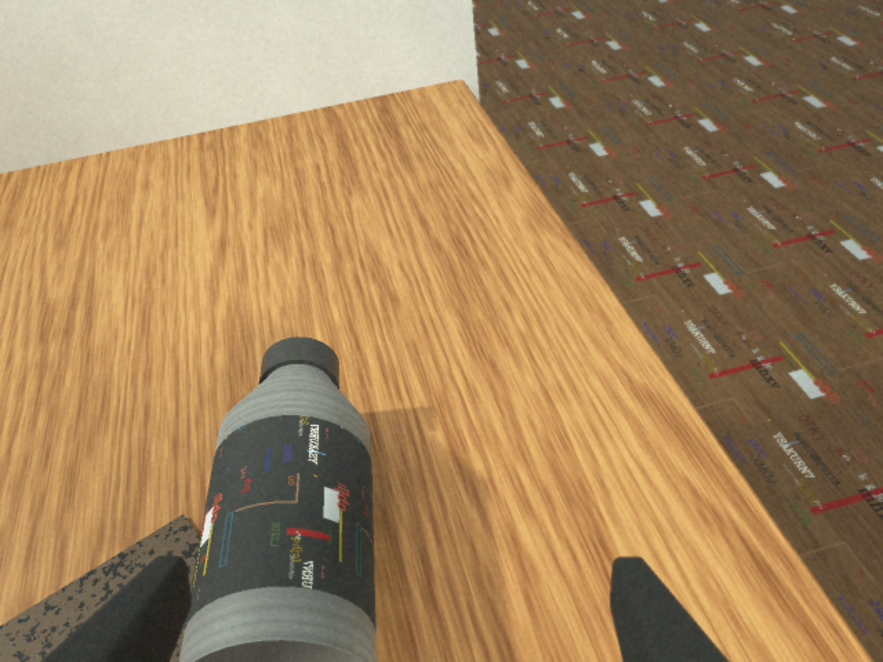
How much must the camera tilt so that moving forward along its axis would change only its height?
50°.
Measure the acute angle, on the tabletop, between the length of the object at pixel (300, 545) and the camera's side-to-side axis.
85°.
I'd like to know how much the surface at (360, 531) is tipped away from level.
69°.
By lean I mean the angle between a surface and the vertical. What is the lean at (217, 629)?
68°.
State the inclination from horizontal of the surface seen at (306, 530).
26°.
